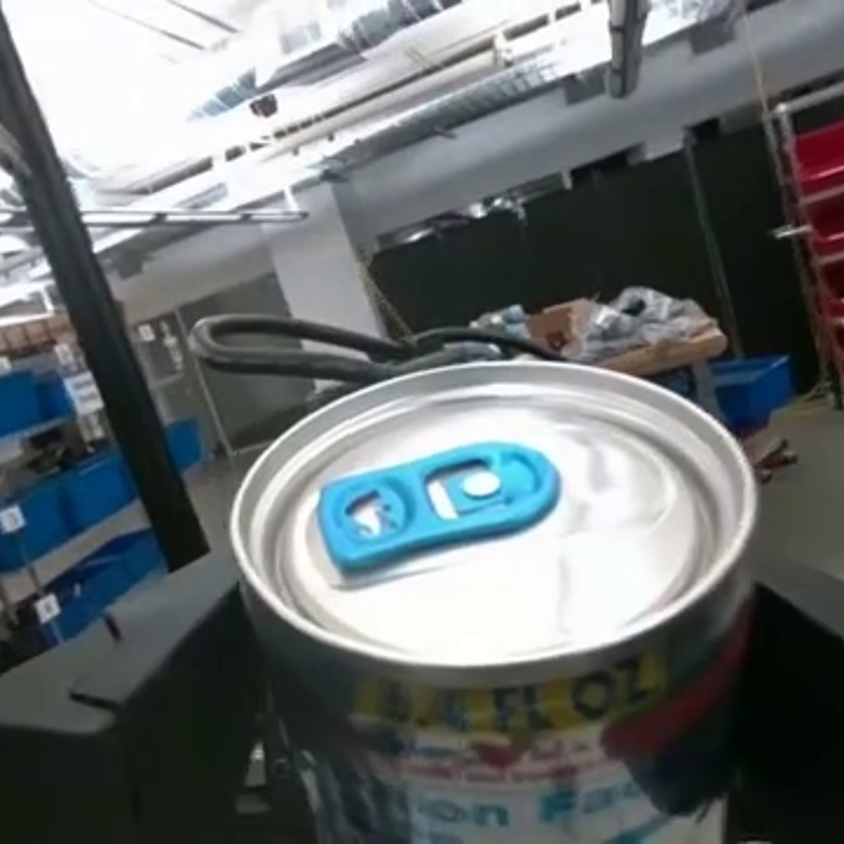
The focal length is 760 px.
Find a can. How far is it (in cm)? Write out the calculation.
Position in the image: (493, 519)
Edge pixels: (247, 602), (749, 602)
Span in the image = 749 - 247 = 502 px
Actual span ≈ 4.9 cm
Distance from the camera = focal length · actual span / span in the image = 760 · 4.9 / 502 = 7.4 cm
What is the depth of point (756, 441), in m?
3.945
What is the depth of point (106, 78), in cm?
395.7
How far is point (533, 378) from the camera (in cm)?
9.4
